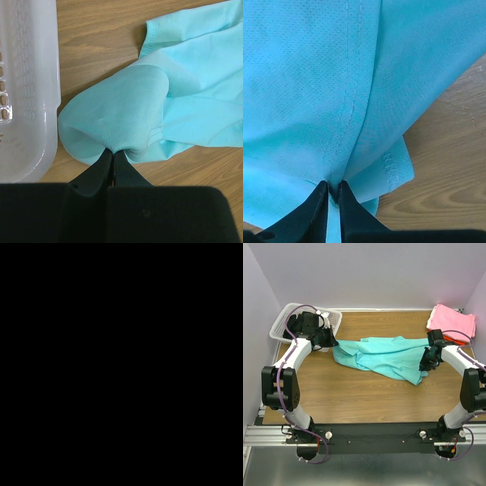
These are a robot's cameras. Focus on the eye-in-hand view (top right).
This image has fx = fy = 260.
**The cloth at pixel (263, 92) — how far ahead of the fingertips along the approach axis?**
1.6 in.

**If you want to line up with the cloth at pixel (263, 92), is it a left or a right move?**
Left.

